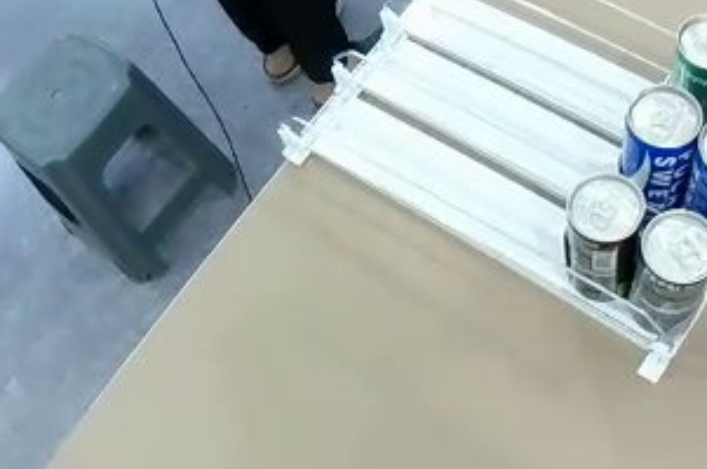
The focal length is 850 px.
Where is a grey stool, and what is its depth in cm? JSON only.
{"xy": [83, 104], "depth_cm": 146.4}
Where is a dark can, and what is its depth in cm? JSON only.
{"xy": [663, 127], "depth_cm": 53.4}
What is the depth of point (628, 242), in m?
0.543
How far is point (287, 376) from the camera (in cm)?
67.9
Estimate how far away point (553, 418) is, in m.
0.623
